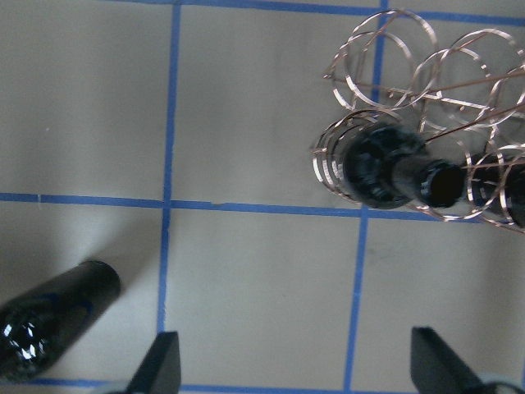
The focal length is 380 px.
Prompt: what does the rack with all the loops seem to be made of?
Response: metal wire

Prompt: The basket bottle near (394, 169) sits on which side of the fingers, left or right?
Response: Right, I think.

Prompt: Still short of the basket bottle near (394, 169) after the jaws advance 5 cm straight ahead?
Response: Yes.

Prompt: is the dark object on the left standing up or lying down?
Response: lying down

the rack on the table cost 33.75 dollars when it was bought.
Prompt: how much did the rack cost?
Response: the rack cost 33.75 dollars.

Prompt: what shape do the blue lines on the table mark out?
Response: they mark out a grid of rectangles.

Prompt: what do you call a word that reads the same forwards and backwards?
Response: a palindrome

